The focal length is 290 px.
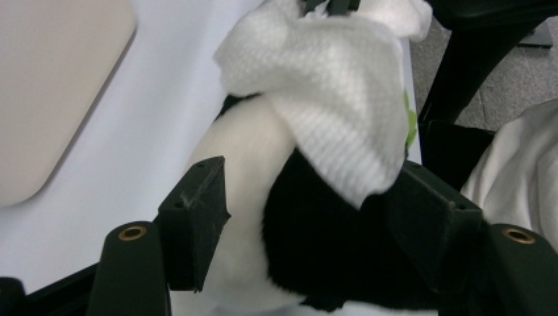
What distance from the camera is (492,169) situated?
0.33 meters

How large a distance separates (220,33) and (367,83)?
0.27 meters

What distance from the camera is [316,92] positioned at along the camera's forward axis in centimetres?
11.8

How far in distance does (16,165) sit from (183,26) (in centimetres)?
21.9

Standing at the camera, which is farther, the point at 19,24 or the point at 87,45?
the point at 87,45

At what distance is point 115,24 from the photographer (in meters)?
0.30

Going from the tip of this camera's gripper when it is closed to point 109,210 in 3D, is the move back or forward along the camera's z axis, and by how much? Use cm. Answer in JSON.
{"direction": "forward", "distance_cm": 14.9}

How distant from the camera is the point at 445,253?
0.220 ft

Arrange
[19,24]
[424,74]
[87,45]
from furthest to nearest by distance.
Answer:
1. [424,74]
2. [87,45]
3. [19,24]

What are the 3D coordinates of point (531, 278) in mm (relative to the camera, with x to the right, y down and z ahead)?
(45, 21, 50)

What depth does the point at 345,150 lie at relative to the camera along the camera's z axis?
11.2 centimetres

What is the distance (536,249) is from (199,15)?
0.37m

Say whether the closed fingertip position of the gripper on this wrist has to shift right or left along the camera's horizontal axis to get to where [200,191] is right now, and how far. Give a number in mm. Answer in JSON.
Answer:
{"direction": "left", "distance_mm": 32}

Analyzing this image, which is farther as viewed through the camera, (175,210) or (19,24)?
(19,24)

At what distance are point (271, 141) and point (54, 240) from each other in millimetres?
252

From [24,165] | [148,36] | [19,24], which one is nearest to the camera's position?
[19,24]

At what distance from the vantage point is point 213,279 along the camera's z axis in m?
0.12

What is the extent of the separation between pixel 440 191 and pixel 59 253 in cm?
30.2

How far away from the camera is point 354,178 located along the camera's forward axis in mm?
93

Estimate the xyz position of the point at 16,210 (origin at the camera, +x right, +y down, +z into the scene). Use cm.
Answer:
(-24.5, 4.9, 26.5)

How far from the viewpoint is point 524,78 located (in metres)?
1.07

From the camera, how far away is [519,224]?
0.27 meters

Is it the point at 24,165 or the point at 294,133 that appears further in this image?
the point at 24,165

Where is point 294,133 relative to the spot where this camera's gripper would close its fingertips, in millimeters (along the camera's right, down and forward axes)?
(-4, -17, 7)

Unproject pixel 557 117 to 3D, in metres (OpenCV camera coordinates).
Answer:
(0.323, -0.046, 0.327)

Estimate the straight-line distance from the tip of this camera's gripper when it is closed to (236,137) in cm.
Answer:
3.1

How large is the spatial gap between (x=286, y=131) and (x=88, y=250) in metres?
0.23
